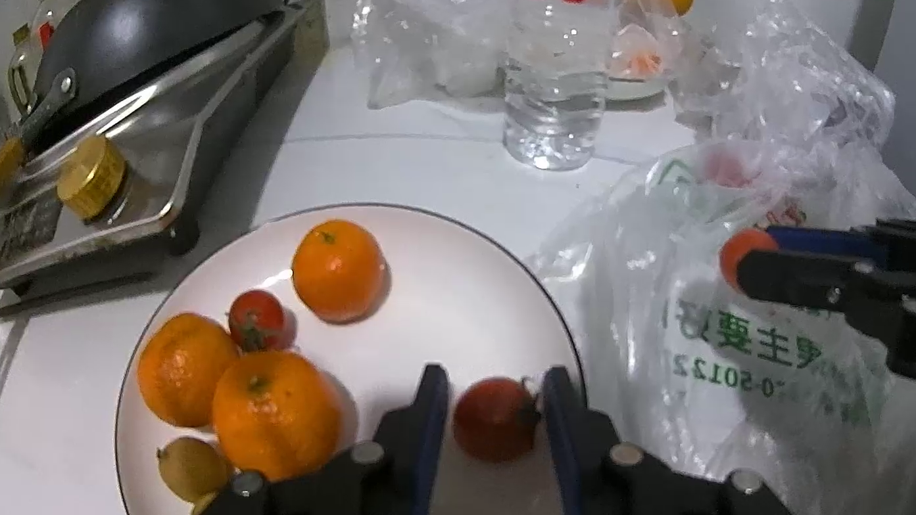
In terms of distance from the viewer, the white plate at (463, 306) is, compared with the tomato at (496, 416), farther.
Left/right direction to push the white plate at (463, 306) to the orange at (277, 410): left.
Carrying the tomato at (496, 416) to the orange at (277, 410) means a horizontal move to the left in the frame.
The depth of the orange at (277, 410) relative to the white plate at (463, 306), from the camera's perspective: closer.
In this shot, the vertical image direction of the white plate at (463, 306) with respect to the orange at (277, 410) is up.
The white plate at (463, 306) is the target; the vertical direction the tomato at (496, 416) needs to travel in the image is up.
